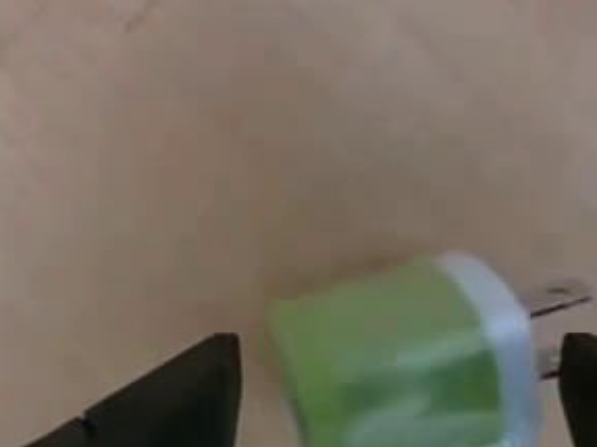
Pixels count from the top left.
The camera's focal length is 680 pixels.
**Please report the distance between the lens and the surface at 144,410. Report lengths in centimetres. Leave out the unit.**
7.6

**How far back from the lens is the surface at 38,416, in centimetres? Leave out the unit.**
12.6

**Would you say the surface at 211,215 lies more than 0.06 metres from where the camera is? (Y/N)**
Y

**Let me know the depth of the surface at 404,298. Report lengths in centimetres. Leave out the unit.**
12.5

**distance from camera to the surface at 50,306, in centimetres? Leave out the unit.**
12.1

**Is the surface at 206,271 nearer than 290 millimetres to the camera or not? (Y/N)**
Y

